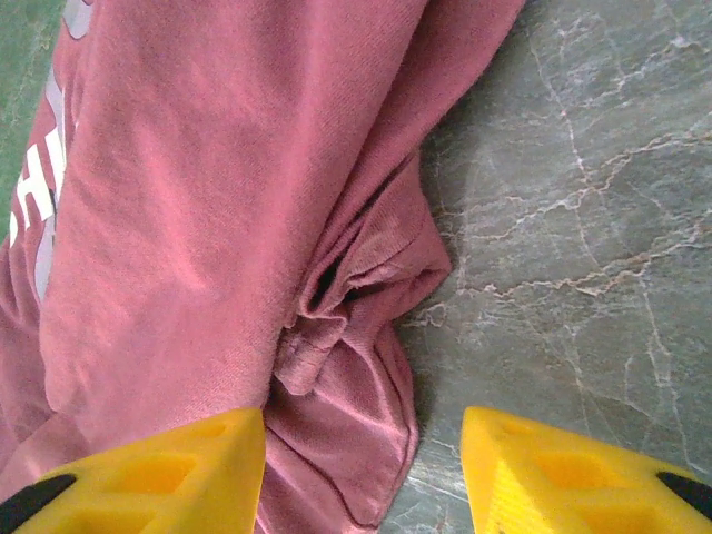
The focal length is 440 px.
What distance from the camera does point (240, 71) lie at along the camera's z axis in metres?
0.096

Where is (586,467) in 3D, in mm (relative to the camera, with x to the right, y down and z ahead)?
(37, 33, 70)

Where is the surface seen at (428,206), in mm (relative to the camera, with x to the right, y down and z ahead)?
(18, -15, 114)

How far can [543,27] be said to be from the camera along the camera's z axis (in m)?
0.094

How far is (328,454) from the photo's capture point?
13.4 cm

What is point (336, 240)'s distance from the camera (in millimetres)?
101

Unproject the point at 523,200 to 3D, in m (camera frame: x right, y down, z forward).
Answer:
(0.038, -0.014, 0.100)

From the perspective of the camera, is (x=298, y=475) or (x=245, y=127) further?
(x=298, y=475)

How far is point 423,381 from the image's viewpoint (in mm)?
121

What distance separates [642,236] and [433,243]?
0.044 metres

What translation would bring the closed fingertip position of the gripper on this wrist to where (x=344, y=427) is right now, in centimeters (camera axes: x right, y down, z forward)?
(-0.5, 1.3, 3.5)

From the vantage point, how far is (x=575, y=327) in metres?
0.097

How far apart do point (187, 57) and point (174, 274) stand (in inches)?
2.24

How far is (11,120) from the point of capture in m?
0.252

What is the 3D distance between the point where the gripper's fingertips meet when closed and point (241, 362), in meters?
0.037

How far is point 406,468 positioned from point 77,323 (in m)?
0.120

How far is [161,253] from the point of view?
12.1 centimetres

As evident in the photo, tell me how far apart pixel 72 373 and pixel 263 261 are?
0.116 m

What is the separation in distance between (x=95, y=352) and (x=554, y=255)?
0.153 meters

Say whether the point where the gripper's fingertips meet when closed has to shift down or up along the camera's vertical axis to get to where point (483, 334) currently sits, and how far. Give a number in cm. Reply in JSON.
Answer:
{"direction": "up", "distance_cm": 1.7}

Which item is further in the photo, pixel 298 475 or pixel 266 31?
pixel 298 475

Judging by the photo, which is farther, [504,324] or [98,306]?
[98,306]

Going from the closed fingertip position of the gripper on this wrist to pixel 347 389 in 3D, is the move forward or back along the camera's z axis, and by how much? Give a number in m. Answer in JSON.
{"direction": "forward", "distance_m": 0.027}

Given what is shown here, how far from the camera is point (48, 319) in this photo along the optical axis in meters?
0.153

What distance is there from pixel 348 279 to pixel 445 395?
43 mm
